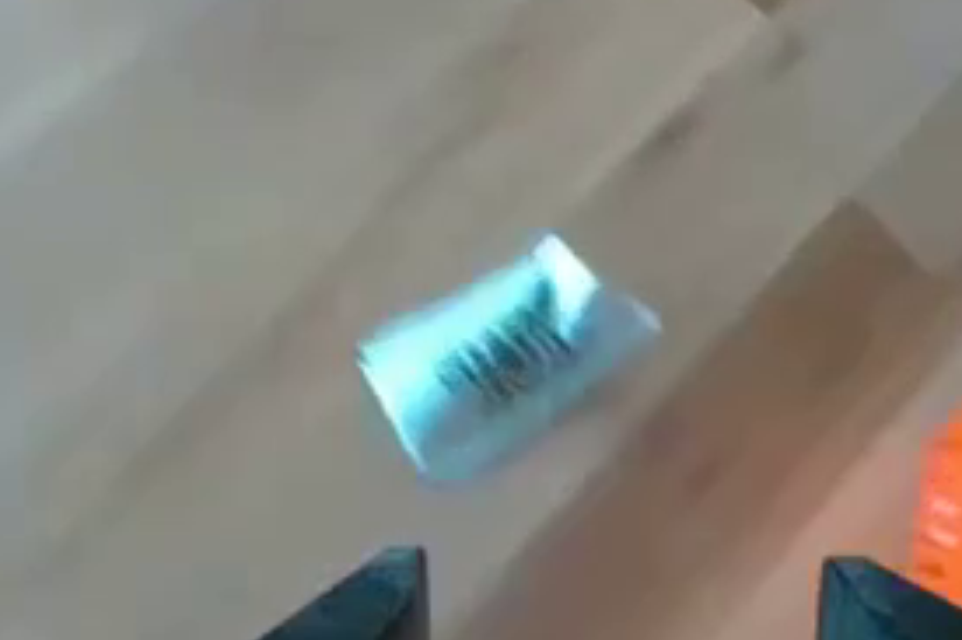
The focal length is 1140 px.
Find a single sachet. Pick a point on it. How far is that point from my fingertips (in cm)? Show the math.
Where the fingertips would meet: at (641, 617), depth ≈ 11.0 cm
Single sachet: at (505, 354), depth ≈ 24.4 cm
Ahead = object depth - fingertip depth = 24.4 - 11.0 = 13.4 cm
Right of the fingertips ≈ -1.7 cm
Down from the fingertips ≈ -3.3 cm
Distance = √(ahead² + right² + down²) = √(13.4² + (-1.7)² + (-3.3)²) = 13.9 cm
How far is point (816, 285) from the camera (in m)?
0.273
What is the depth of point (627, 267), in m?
0.262
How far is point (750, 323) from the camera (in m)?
0.267
